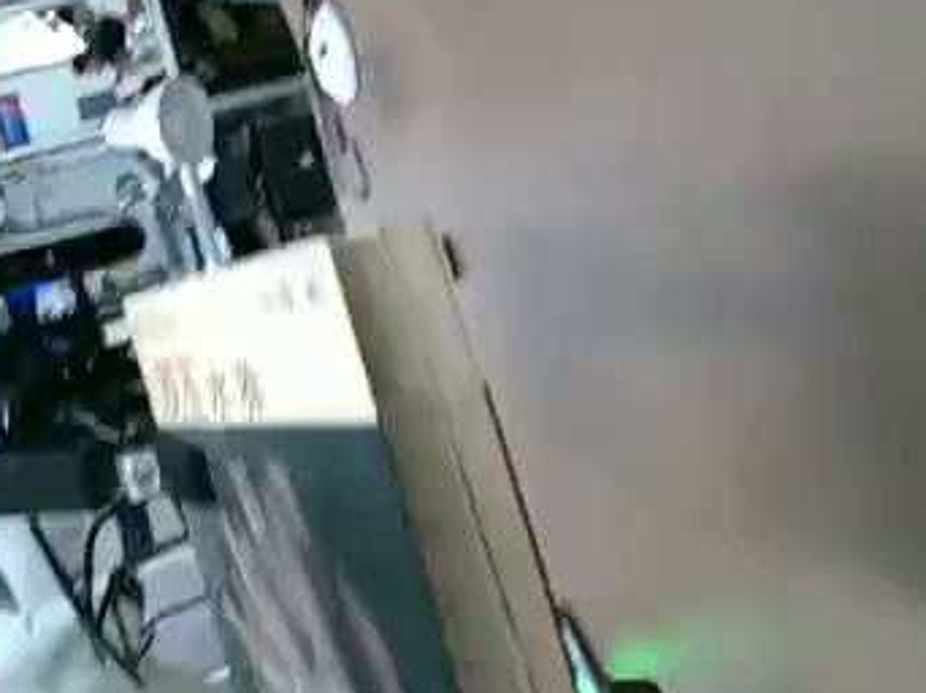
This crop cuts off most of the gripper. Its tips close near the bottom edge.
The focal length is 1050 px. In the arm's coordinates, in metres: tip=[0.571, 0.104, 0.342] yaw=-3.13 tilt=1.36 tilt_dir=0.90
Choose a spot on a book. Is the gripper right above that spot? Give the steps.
Book: at (399, 672)
Going straight down, the gripper lands: right of the picture
Gap right in the picture ≈ -0.027 m
Gap up in the picture ≈ -0.125 m
Picture right, in the arm's axes = (cos(yaw), sin(yaw)) = (cos(-3.13), sin(-3.13)) = (-1.000, -0.012)
Picture up, in the arm's axes = (-sin(yaw), cos(yaw)) = (0.012, -1.000)
Move = gap right · picture right + gap up · picture up = -0.027 · (-1.000, -0.012) + (-0.125) · (0.012, -1.000) = (0.025, 0.125) m
Target = tip + move = (0.571, 0.104) + (0.025, 0.125) = (0.596, 0.229) m
Length of the move = √(0.025² + 0.125²) = 0.127 m
Lined up (within 0.02 m)? 0.127 ≥ 0.02, so no
